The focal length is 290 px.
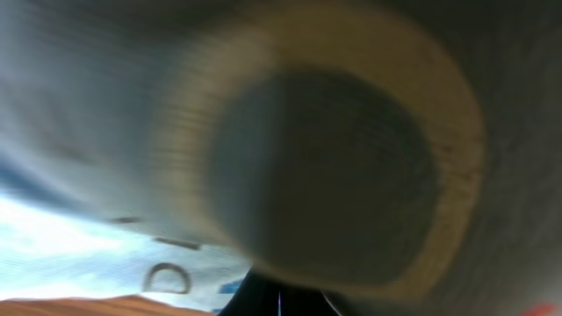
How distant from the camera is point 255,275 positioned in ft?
0.230

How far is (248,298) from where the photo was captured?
0.059 m
